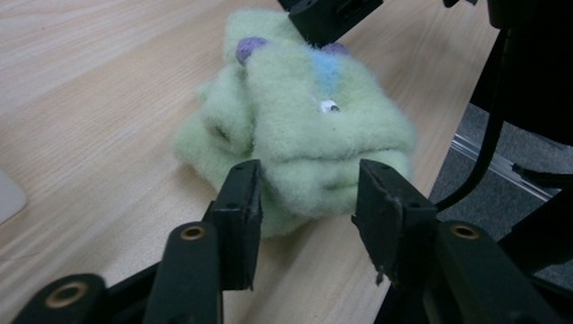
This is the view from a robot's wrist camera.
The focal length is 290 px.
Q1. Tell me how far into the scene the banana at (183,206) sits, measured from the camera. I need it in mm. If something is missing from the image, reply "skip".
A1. skip

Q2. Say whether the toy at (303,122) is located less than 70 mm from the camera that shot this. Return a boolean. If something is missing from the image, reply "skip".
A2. false

